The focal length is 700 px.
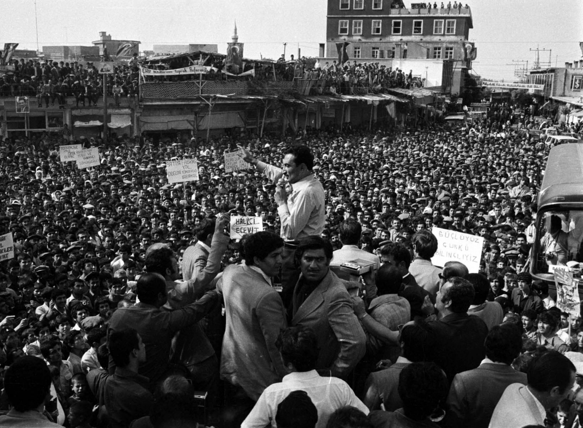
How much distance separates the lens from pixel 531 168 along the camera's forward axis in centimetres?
2139

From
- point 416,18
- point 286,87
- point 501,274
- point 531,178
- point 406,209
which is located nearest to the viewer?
point 501,274

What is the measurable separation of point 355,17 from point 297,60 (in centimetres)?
2472

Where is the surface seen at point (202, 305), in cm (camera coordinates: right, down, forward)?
(-52, 53, 406)

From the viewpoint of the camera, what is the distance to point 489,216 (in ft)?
44.7

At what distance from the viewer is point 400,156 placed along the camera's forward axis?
24.2 m

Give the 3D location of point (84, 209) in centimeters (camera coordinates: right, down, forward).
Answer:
(-401, -10, 1355)

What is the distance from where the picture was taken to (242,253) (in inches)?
158

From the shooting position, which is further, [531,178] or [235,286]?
[531,178]

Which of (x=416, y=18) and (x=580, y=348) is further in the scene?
(x=416, y=18)

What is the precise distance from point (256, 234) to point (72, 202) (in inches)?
434

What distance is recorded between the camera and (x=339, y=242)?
32.7 ft

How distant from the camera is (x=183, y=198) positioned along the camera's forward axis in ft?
51.0

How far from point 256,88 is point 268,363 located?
31988 millimetres

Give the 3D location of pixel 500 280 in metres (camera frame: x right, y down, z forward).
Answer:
(2.62, 0.84, 8.76)

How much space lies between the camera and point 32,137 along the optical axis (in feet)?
88.2

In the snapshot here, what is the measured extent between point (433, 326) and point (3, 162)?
18534 millimetres

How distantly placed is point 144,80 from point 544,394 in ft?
93.3

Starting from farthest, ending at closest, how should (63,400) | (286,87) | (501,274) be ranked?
(286,87)
(501,274)
(63,400)

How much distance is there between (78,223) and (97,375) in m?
8.67

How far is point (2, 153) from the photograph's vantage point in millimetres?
22234

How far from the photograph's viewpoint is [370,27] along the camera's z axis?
62.6 meters

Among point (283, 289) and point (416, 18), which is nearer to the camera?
point (283, 289)
